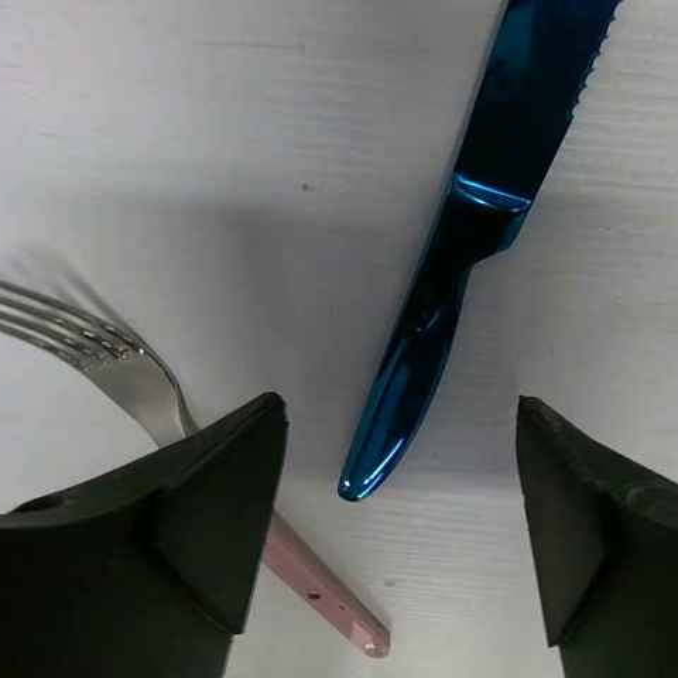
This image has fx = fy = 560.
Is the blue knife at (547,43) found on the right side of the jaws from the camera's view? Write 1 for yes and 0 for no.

1

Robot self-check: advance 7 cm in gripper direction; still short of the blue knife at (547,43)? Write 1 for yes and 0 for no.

0

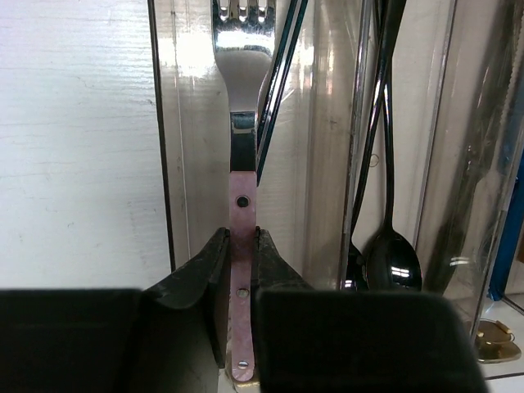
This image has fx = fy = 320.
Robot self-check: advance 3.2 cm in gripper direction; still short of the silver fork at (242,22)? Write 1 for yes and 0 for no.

1

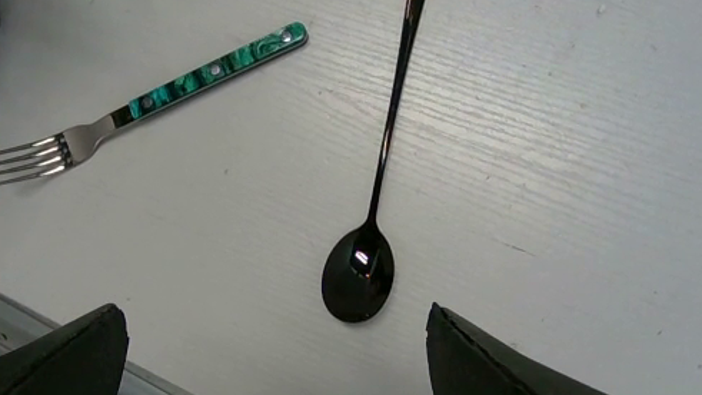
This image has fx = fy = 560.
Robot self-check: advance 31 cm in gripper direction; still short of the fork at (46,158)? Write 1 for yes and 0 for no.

0

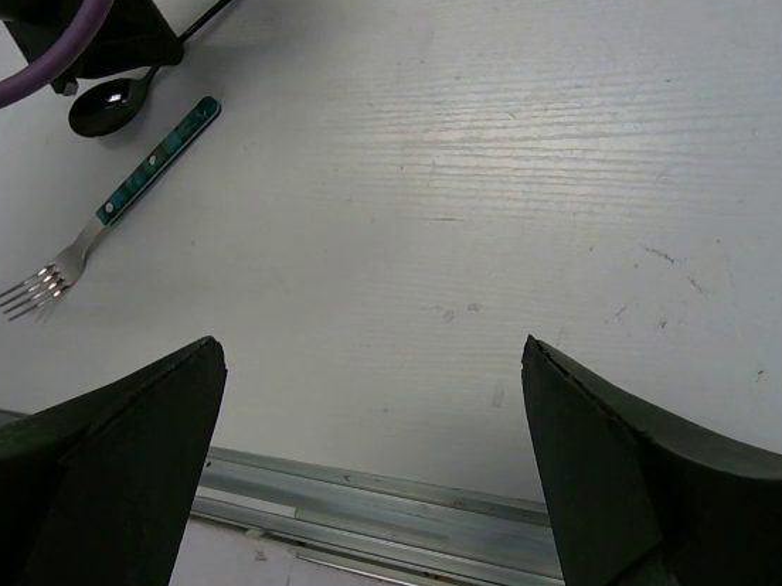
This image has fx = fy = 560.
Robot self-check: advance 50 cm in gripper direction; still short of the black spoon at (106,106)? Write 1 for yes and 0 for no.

0

